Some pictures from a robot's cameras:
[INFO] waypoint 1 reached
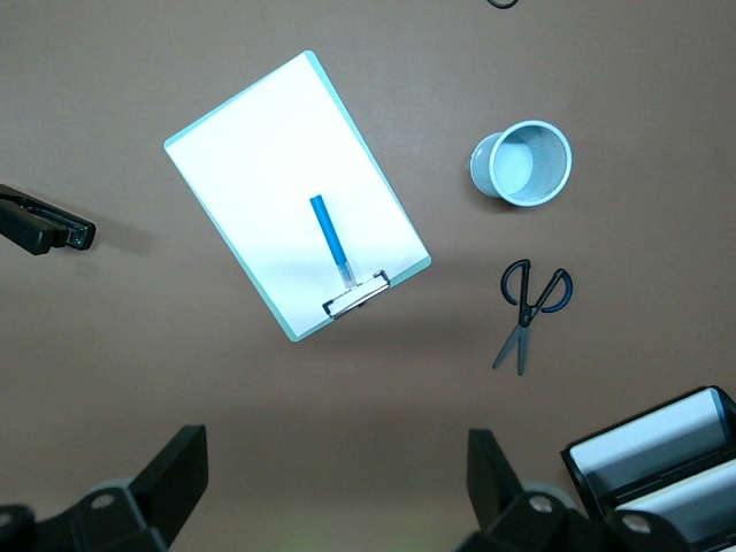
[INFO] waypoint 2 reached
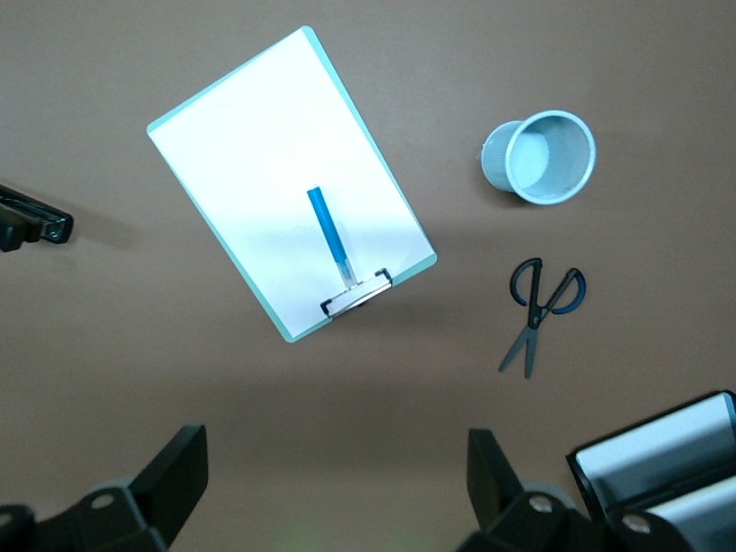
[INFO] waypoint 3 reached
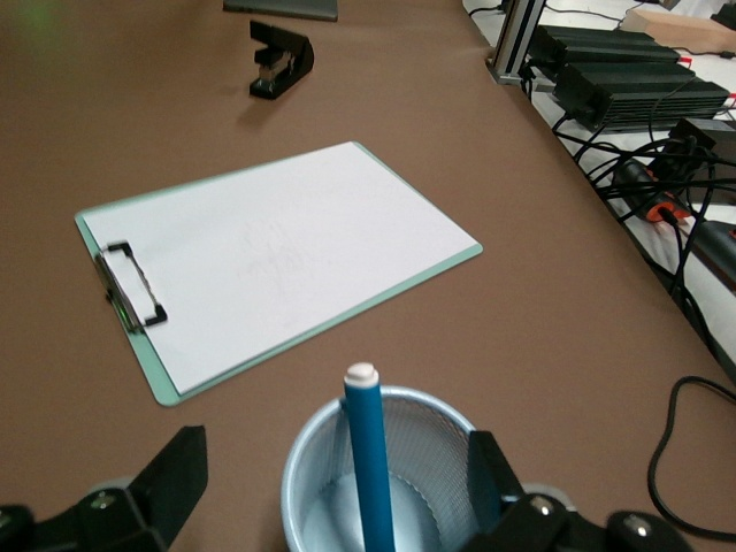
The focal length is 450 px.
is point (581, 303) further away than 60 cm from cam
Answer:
No
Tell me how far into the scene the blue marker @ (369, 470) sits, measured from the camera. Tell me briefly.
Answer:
Roughly 19 cm.
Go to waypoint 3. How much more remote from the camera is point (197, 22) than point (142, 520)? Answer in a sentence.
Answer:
Point (197, 22) sits 65 cm further back.
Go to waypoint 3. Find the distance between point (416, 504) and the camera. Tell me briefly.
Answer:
Maybe 25 cm.
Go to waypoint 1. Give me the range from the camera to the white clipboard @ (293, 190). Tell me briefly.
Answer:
Depth: 57 cm.
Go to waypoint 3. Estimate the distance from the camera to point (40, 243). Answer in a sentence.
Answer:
Point (40, 243) sits about 37 cm away.
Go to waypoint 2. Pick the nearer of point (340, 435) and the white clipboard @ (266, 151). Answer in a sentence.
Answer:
It's the white clipboard @ (266, 151).
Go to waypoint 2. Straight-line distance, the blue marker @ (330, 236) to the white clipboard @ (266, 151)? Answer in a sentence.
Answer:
It's about 12 cm.
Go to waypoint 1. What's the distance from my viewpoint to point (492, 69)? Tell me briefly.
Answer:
Around 55 cm.
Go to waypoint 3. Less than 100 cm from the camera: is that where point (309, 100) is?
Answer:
Yes
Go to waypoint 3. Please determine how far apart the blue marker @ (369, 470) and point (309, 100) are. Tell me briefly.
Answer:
Estimated: 54 cm.
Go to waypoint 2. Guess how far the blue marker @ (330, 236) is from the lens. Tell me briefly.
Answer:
Looks like 53 cm.
